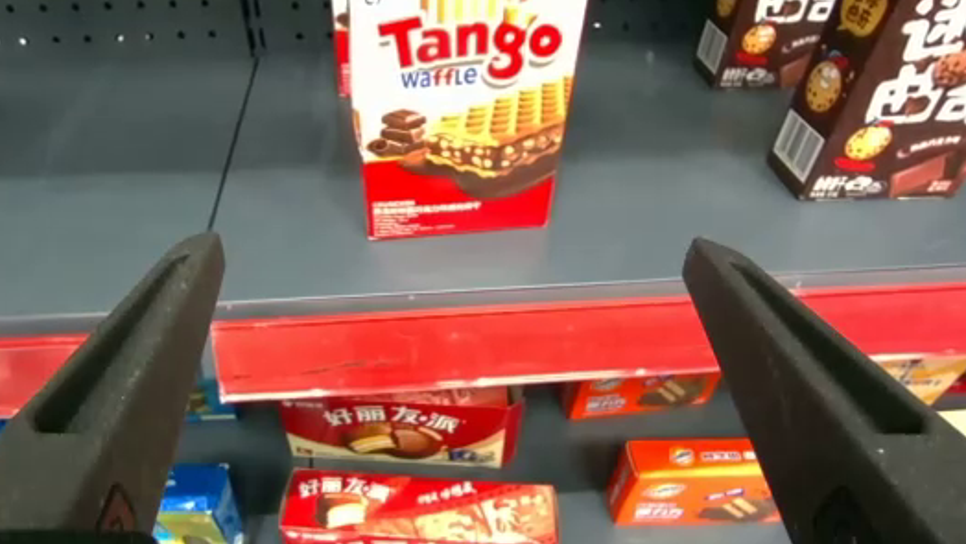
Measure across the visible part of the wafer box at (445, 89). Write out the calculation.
Physical span ≈ 9.9 cm
Edge pixels: (351, 89), (572, 89)
Apparent span = 572 − 351 = 221 px
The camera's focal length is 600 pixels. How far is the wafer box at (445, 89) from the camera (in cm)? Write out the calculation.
Distance from the camera = focal length × physical span / apparent span = 600 × 9.9 / 221 = 26.9 cm
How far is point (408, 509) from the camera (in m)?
0.495
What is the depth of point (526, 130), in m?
0.280
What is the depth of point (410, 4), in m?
0.238
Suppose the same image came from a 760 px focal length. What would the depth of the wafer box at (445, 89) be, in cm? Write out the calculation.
Distance from the camera = focal length × physical span / apparent span = 760 × 9.9 / 221 = 34.0 cm
